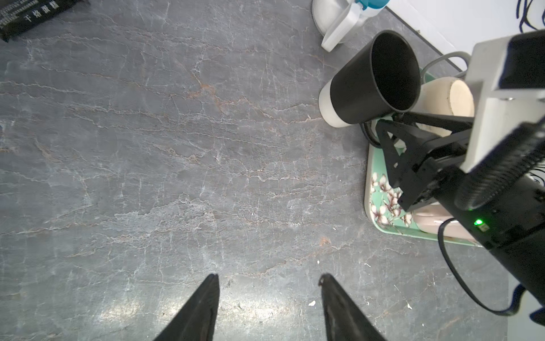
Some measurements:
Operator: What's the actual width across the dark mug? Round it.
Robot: 8 centimeters
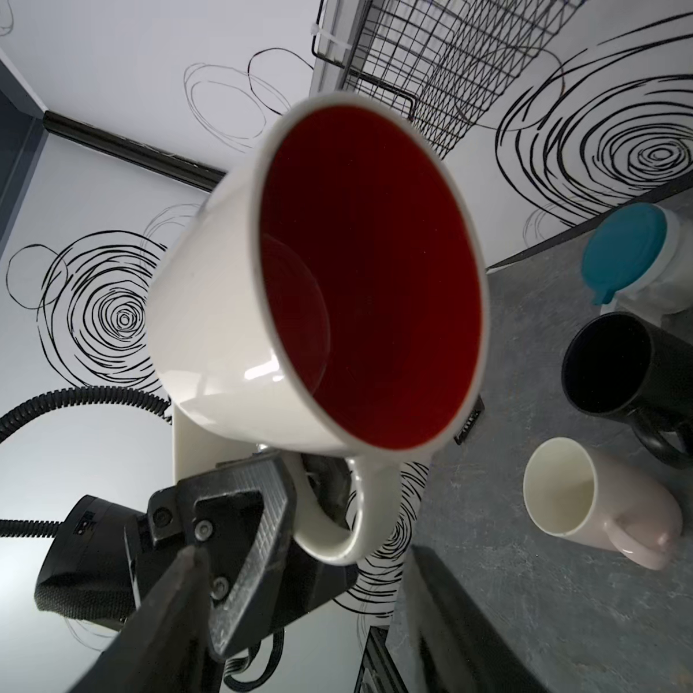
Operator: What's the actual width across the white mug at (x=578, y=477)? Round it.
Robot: 7 centimeters
